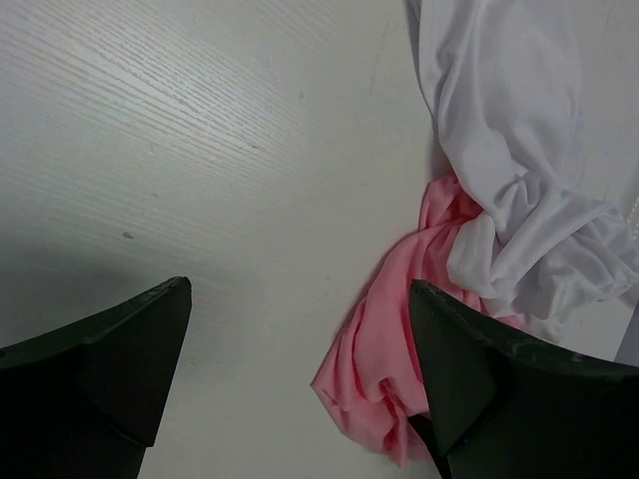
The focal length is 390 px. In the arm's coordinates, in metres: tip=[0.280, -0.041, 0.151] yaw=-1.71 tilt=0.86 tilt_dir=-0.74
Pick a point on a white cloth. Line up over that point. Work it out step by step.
White cloth: pixel (549, 249)
Where the gripper would land: (191, 231)
Offset right in the picture ~ 0.311 m
Offset up in the picture ~ -0.035 m
Picture right, in the arm's axes = (cos(yaw), sin(yaw)) = (cos(-1.71), sin(-1.71)) = (-0.139, -0.990)
Picture up, in the arm's axes = (-sin(yaw), cos(yaw)) = (0.990, -0.139)
Move = offset right * picture right + offset up * picture up = 0.311 * (-0.139, -0.990) + (-0.035) * (0.990, -0.139) = (-0.078, -0.303) m
Goal = tip + move = (0.280, -0.041) + (-0.078, -0.303) = (0.202, -0.344) m
Distance to move = sqrt((-0.078)**2 + (-0.303)**2) = 0.313 m
Lined up before moving (within 0.02 m)? 0.313 >= 0.02, so no
